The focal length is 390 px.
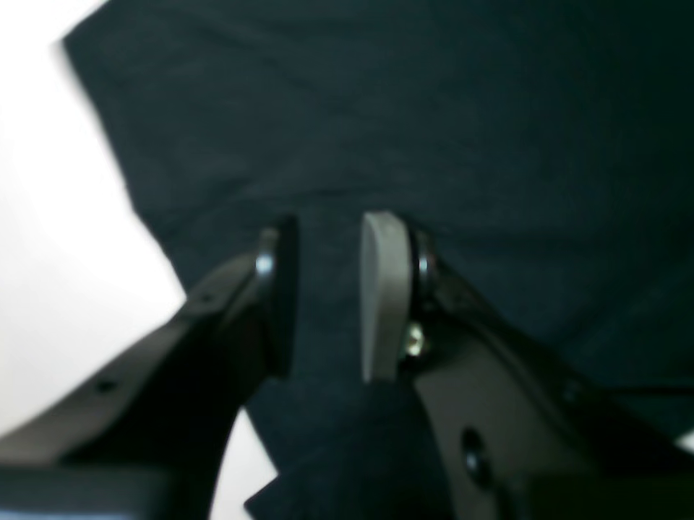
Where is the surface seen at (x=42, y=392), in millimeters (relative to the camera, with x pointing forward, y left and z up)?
(246, 198, -86)

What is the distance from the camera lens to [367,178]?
195mm

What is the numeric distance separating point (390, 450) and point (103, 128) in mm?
246

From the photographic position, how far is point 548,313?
0.566 ft

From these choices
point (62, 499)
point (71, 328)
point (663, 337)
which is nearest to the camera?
point (62, 499)

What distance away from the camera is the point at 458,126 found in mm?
186

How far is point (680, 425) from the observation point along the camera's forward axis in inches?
6.25

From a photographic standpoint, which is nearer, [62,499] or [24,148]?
[62,499]

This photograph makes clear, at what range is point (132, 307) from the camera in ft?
0.74

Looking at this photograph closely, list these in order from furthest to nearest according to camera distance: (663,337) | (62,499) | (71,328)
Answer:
(71,328) > (663,337) > (62,499)

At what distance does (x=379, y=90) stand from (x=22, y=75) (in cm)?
24.5

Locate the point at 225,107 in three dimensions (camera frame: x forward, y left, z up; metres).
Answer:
(0.216, 0.067, 0.084)

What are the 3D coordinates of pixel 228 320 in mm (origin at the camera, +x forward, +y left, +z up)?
(79, 24, -12)

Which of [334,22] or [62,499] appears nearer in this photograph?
[62,499]

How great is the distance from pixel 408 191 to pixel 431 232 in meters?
0.02

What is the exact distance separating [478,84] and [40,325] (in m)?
0.29

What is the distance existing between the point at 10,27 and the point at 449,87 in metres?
0.30

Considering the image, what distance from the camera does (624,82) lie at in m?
0.17

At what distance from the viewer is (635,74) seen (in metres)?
0.17

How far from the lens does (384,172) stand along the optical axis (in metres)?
0.19

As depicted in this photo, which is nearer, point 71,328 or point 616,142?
point 616,142

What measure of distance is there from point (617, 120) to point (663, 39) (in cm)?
3.8

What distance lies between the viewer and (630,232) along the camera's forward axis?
0.17m
